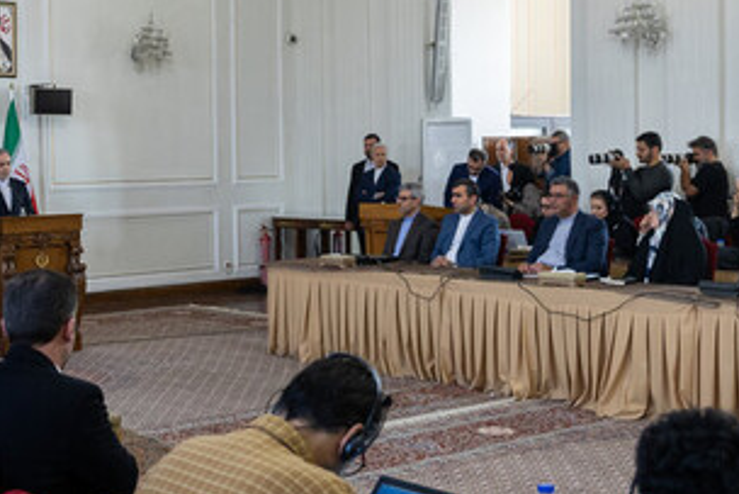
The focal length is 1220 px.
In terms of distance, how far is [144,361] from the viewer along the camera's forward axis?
844 centimetres

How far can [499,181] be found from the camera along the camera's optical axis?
1092 cm

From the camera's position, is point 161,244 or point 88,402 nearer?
point 88,402

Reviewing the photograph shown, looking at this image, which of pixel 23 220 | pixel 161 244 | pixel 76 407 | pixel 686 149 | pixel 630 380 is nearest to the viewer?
pixel 76 407

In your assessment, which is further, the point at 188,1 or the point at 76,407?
the point at 188,1

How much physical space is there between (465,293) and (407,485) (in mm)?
4850

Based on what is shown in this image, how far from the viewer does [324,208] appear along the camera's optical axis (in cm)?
1249

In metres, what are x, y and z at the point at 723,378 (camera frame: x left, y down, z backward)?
(-1.76, 0.65, -6.40)

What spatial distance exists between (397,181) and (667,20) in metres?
2.67

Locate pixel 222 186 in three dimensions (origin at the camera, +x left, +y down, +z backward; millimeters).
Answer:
(1476, -610, -12171)

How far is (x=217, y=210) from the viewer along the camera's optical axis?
39.8 ft

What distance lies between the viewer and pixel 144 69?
11.4m

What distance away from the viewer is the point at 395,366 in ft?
25.9

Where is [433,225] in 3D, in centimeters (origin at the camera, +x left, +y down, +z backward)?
(-45, -16, -881)

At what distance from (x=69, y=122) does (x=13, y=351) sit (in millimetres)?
8465

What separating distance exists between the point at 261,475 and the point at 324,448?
0.31 m

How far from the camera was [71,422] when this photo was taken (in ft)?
8.45

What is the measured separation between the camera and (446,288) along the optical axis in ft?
25.0

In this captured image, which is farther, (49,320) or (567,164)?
(567,164)

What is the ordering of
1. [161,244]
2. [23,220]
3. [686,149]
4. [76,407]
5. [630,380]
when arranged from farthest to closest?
[161,244]
[686,149]
[23,220]
[630,380]
[76,407]

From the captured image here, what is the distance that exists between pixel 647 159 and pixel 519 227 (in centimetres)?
214

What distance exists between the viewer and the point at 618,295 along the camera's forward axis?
6853 millimetres

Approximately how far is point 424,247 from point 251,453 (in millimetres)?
6639
